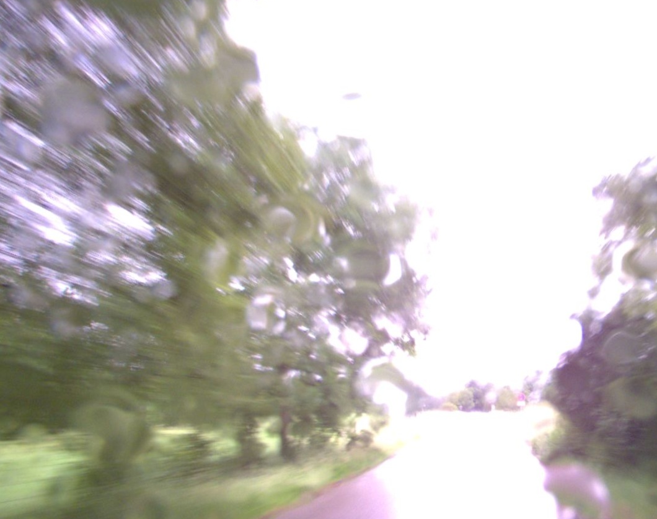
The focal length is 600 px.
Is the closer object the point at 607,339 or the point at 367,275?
the point at 607,339

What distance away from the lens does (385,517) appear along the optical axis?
820 cm

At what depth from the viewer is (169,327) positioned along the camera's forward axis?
416 inches

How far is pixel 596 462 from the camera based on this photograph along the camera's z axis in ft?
39.4

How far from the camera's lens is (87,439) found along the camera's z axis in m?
7.76

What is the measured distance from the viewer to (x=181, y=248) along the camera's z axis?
8.05 m

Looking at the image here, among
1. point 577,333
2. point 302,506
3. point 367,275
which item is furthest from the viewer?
point 367,275

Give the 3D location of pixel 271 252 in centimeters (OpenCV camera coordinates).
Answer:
(-68, -5, 841)

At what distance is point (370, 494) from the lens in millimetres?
10697

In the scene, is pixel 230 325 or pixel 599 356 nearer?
pixel 230 325

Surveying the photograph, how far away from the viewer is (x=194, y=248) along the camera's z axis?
8.90 metres

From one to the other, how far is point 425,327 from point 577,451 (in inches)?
244

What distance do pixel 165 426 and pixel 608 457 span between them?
26.9 feet

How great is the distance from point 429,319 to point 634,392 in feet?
27.8

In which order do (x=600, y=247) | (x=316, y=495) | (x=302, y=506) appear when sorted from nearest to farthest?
(x=600, y=247) < (x=302, y=506) < (x=316, y=495)

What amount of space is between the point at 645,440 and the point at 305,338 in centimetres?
1131

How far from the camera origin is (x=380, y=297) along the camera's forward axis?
1859 cm

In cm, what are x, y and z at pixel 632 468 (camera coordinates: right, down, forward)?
(557, 367, 979)

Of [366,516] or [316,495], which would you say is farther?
[316,495]

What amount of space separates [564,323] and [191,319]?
7.72 meters

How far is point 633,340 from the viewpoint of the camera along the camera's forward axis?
1239cm

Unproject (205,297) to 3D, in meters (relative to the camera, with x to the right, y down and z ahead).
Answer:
(-1.54, 0.54, 8.62)

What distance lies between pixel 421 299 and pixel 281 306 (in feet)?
18.1
